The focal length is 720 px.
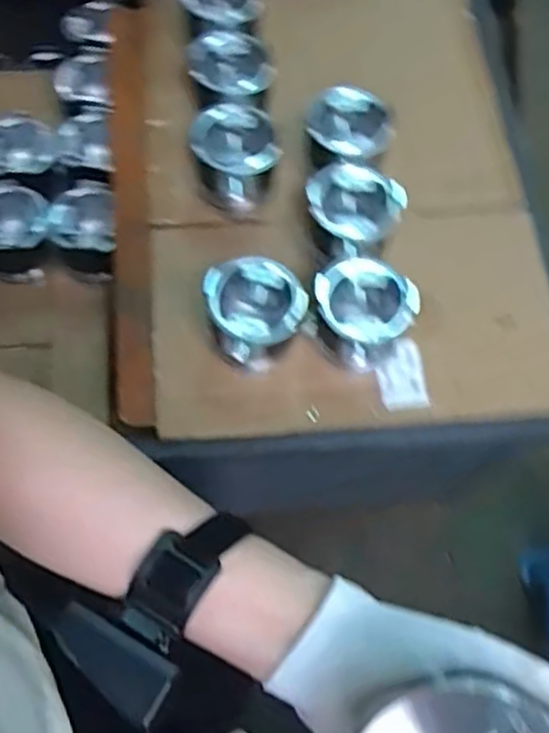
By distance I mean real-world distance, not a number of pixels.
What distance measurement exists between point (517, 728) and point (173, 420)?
58.3cm

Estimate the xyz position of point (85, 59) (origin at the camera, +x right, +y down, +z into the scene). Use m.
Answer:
(-0.275, -0.447, 1.046)

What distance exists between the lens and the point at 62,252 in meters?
0.906

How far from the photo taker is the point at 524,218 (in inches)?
34.54

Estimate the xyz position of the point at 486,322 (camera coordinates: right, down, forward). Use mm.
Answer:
(253, -54, 864)

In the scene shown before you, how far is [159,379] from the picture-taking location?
837 mm

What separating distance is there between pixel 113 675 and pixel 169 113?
2.606ft

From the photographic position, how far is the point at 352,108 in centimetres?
87.2

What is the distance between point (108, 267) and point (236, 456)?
0.987 feet

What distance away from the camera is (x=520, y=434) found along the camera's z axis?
83.7cm

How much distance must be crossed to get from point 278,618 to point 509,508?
1.184 metres

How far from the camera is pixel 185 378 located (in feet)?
2.721

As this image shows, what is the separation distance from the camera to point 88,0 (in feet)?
3.518

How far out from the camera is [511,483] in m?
1.440

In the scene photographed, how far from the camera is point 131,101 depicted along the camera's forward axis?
100.8 centimetres

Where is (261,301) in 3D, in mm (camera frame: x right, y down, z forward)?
(-15, -73, 802)

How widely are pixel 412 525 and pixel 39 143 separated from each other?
0.996m
